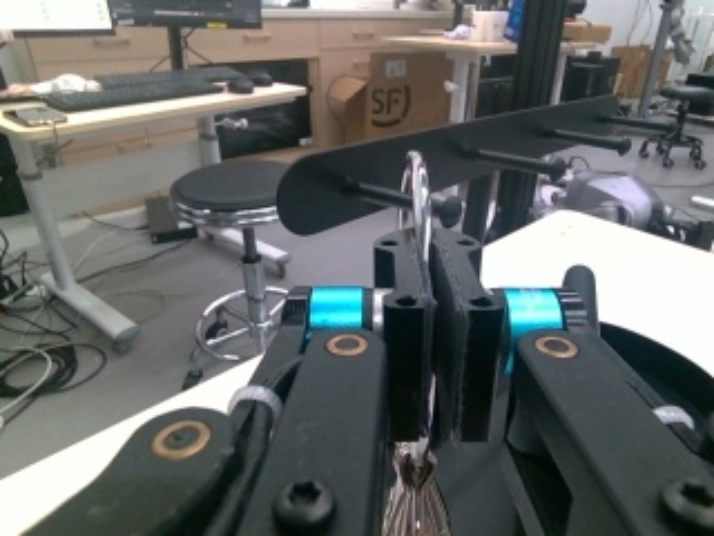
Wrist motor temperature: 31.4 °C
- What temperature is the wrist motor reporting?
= 31.4 °C
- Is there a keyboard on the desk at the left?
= Yes, there is.
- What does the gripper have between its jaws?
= A shiny metal ring, with something metallic hanging below.
- how far away is the peg bar at column 467, row 157 from the camera in this shot
Report lengths in centimeters. Leave out the unit.
= 19
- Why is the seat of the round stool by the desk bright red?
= The stool's seat is actually black, not bright red.
- What is the depth value of point column 541, row 135? Report lengths in centimeters. Leave out the unit.
= 23
- distance from camera to point column 121, row 144? Report lengths in centimeters. Leave out the unit.
= 157
- Could you estimate how far point column 248, row 427 is from the camera? Report lengths in centimeters. Leave out the unit.
= 6
